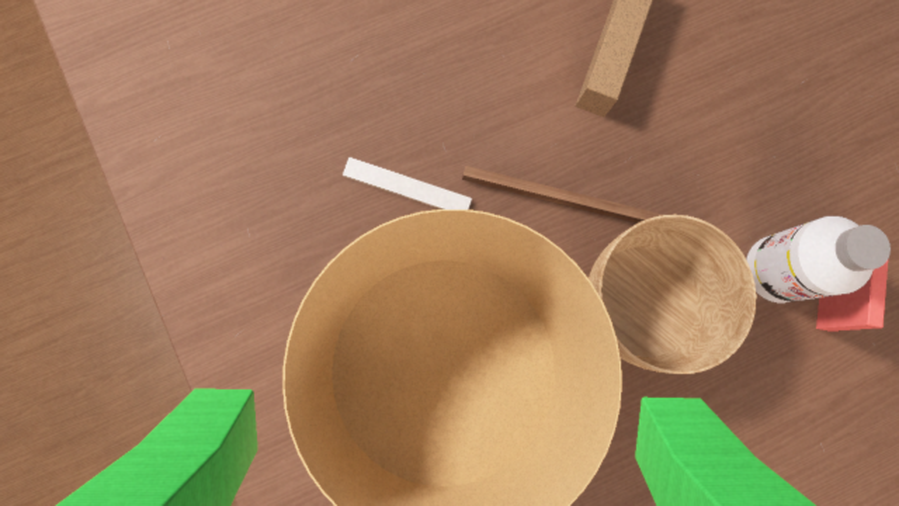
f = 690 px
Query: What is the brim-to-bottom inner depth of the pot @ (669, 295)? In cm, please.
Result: 7.5 centimetres
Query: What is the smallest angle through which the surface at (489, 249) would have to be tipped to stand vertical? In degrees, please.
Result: 6°
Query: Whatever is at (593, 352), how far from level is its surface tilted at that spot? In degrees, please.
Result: 87°
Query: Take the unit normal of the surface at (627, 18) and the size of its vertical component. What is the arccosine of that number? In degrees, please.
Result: 0°
